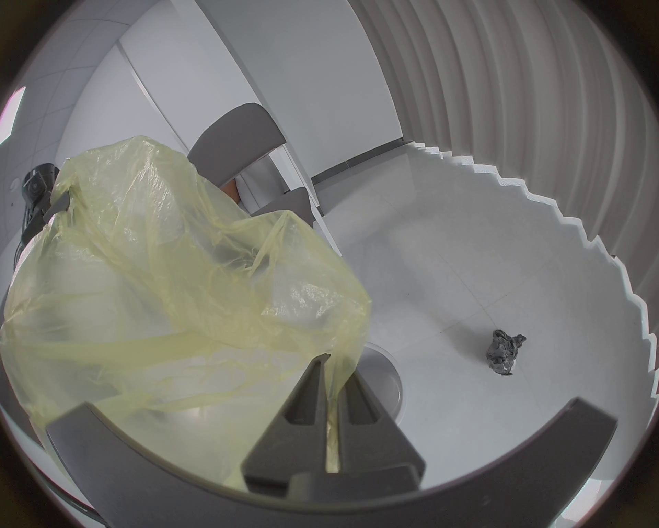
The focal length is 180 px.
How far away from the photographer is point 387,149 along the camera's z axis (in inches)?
66.72

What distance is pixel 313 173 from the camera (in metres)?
1.77

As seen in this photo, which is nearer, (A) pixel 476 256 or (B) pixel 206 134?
(B) pixel 206 134

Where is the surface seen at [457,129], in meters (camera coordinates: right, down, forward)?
(0.914, -0.964, 0.905)

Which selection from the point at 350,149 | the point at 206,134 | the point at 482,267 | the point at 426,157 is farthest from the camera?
the point at 350,149

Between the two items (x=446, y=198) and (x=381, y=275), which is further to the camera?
(x=446, y=198)

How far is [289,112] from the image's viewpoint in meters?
1.33

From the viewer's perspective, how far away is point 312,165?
171.2 centimetres

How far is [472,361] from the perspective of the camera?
1.338ft

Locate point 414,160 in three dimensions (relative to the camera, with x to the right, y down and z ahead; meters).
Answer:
(0.747, -0.917, 1.350)

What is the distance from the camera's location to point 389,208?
105.2 centimetres

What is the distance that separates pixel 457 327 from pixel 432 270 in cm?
25.6

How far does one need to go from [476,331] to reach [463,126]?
1.33 m

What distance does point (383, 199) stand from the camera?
1.14m

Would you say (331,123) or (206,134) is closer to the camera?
(206,134)

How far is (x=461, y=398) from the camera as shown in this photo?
0.36 metres

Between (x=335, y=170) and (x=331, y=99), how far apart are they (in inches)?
28.51

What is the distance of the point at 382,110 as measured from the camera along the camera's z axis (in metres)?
1.41

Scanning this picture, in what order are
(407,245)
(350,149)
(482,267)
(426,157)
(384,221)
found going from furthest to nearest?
(350,149) → (426,157) → (384,221) → (407,245) → (482,267)

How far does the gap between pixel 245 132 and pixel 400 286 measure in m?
0.83

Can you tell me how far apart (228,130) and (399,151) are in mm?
1748

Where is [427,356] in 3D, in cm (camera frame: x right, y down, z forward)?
(31.2, 29.6, 48.7)

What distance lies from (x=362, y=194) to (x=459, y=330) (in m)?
1.13
